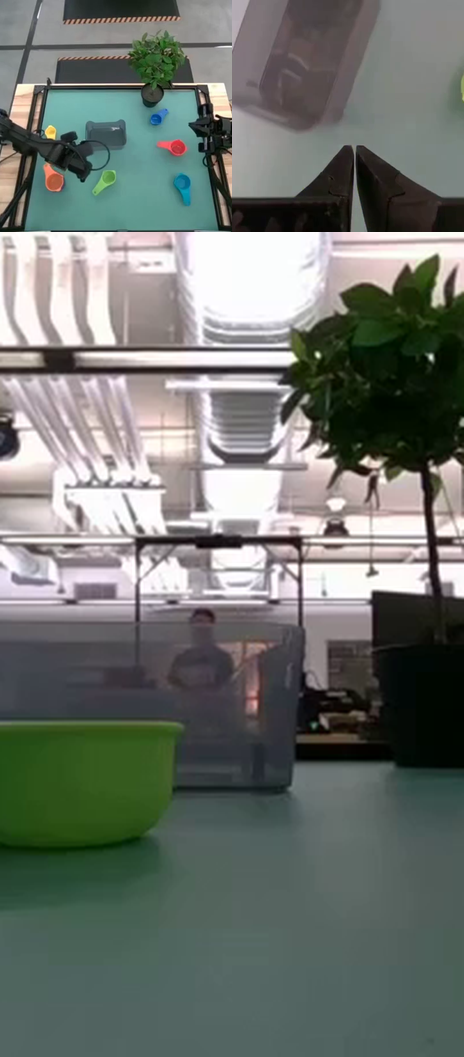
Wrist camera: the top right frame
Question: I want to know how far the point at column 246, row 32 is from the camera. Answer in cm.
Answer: 28.3

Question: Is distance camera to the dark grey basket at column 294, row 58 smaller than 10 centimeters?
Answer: No

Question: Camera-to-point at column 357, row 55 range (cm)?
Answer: 25.2

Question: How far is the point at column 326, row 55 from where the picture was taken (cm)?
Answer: 25.9

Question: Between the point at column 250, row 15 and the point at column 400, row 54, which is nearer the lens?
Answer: point at column 400, row 54

